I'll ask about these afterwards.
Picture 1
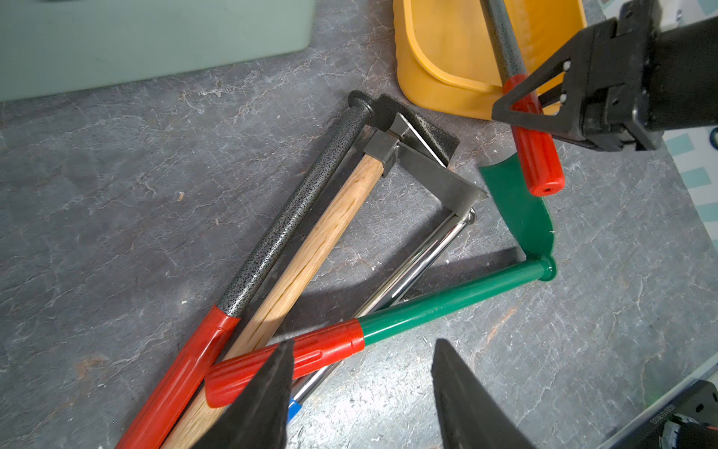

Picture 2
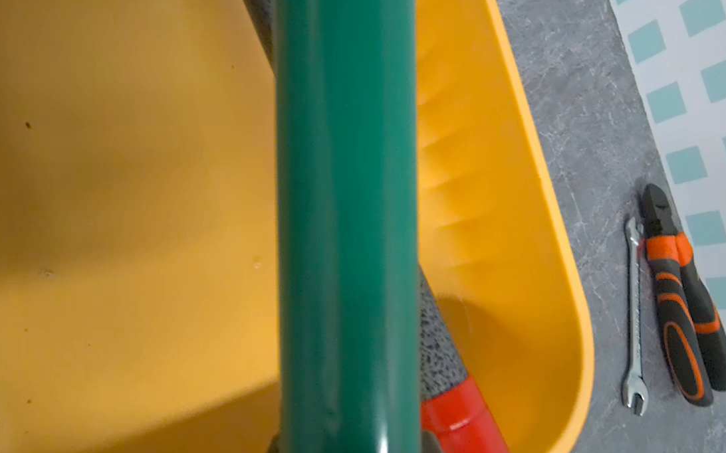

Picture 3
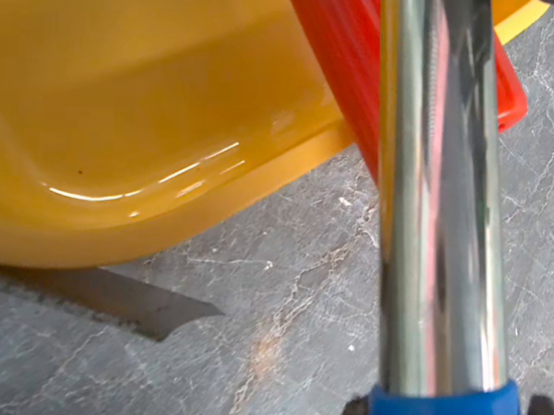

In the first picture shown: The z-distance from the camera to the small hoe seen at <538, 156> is 8.2 inches.
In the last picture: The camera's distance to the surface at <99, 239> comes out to 5.4 inches.
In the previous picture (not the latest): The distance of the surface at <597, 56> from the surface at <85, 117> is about 15.2 inches.
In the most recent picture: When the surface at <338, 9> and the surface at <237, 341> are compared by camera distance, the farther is the surface at <237, 341>.
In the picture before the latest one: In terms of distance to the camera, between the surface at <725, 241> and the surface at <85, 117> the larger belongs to the surface at <725, 241>.
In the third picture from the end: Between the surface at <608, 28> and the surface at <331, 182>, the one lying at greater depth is the surface at <331, 182>.
